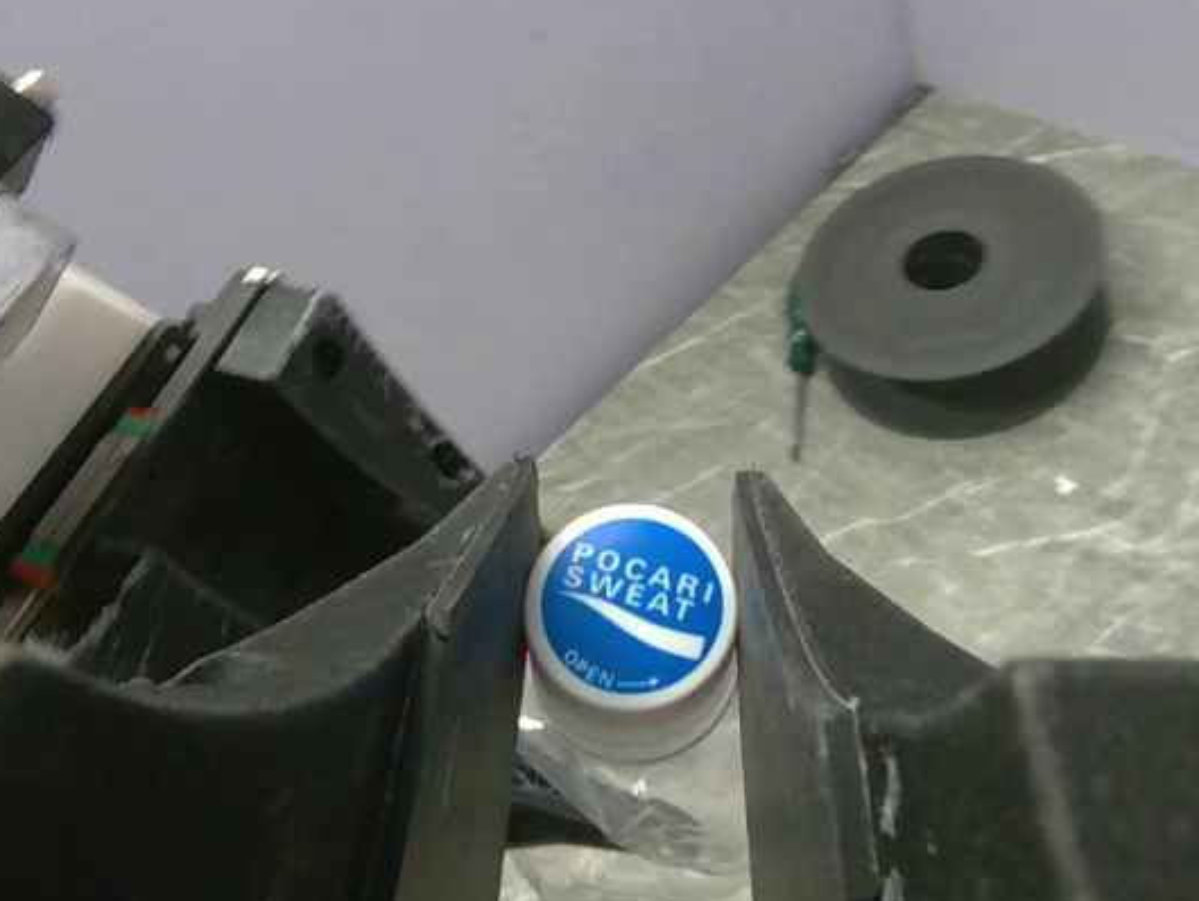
The estimated width of the black disc seen at (953, 286) is 7 inches.
Measured point to point, the white cap seen at (632, 587) and the black disc seen at (953, 286) are 22 inches apart.
